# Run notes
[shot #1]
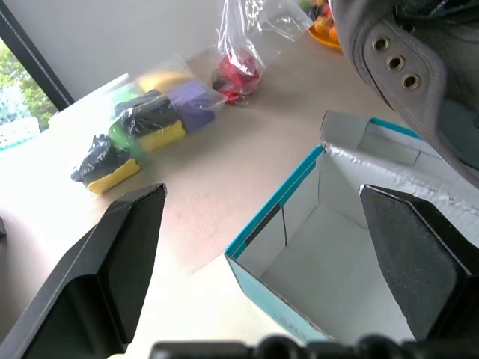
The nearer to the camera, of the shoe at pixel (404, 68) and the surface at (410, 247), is the surface at (410, 247).
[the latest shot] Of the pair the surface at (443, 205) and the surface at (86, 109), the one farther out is the surface at (86, 109).
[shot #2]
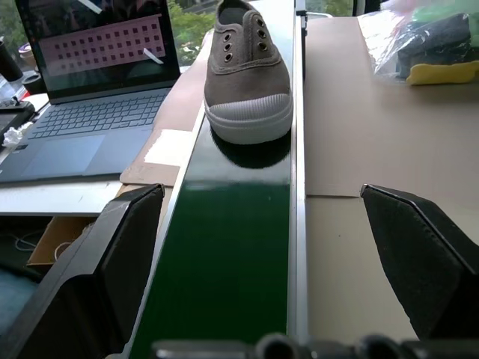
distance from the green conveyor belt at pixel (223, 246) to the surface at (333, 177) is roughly 15.1 centimetres
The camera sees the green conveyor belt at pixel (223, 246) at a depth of 17.0 centimetres.
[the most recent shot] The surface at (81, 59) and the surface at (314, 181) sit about 60.0 centimetres from each other.
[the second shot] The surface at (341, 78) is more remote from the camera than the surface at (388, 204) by 30.0 centimetres.
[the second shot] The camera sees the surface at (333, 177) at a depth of 27.8 centimetres.
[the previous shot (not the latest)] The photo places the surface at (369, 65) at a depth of 14.8 centimetres.
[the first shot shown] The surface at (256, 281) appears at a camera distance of 20.4 centimetres.
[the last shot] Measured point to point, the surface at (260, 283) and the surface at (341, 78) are 32.7 centimetres apart.
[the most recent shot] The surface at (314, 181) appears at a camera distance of 27.8 centimetres.
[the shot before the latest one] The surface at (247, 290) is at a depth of 25.4 centimetres.
